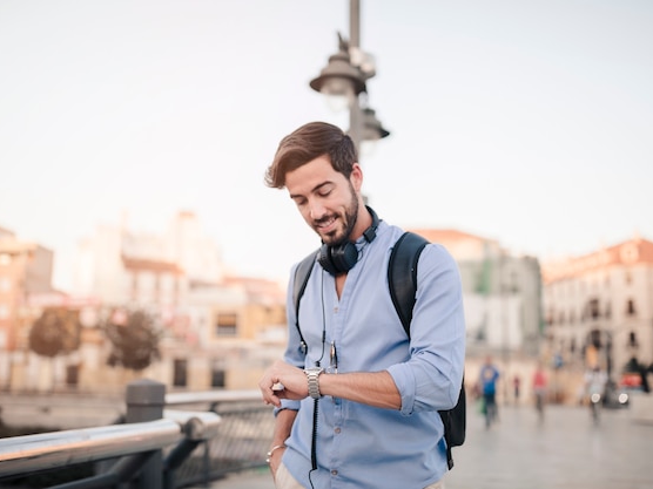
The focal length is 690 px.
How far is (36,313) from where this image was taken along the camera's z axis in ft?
186

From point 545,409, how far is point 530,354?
76.3ft

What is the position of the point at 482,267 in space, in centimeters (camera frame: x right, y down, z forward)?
(1330, 201, 5919)

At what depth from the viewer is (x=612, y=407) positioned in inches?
1151

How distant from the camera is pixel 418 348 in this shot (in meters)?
1.54

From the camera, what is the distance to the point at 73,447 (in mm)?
2430

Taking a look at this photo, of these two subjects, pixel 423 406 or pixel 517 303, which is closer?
pixel 423 406

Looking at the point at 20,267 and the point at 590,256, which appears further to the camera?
the point at 590,256

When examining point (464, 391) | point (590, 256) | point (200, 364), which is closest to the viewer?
point (464, 391)

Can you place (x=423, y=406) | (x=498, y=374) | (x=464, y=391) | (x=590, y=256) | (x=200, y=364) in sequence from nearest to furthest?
(x=423, y=406)
(x=464, y=391)
(x=498, y=374)
(x=200, y=364)
(x=590, y=256)

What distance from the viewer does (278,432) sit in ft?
6.17

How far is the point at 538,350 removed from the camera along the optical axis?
5436 cm

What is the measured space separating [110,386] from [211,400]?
52491mm

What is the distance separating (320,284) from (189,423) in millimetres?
2338

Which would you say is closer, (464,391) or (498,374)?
(464,391)

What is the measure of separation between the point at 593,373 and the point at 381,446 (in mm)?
25580

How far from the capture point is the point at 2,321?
5785 cm

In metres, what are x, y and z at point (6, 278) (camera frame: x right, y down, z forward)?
(-27.79, 2.96, 59.84)

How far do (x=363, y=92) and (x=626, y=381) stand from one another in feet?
112

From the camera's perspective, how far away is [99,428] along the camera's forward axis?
9.02 feet

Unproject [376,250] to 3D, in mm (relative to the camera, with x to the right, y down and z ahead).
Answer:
(125, 15, 1733)

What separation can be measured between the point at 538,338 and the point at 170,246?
33.6 metres

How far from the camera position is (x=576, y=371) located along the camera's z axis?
173ft
